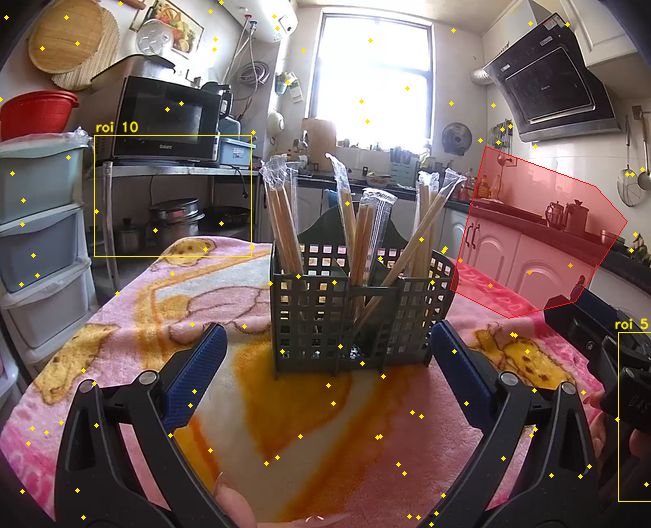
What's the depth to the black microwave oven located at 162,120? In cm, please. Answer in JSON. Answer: {"answer_cm": 57.2}
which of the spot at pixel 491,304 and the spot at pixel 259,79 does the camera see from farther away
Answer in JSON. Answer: {"answer": "spot at pixel 259,79"}
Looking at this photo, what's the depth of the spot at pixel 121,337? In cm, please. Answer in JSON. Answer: {"answer_cm": 20.8}
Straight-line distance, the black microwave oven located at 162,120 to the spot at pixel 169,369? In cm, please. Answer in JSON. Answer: {"answer_cm": 82.6}
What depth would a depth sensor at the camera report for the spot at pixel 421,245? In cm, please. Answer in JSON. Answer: {"answer_cm": 26.4}
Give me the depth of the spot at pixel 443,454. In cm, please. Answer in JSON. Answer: {"answer_cm": 13.6}
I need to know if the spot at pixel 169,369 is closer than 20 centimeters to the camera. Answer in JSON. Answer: {"answer": true}
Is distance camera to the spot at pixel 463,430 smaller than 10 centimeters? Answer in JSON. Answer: {"answer": false}
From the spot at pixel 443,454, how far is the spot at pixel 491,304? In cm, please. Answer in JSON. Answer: {"answer_cm": 37.0}
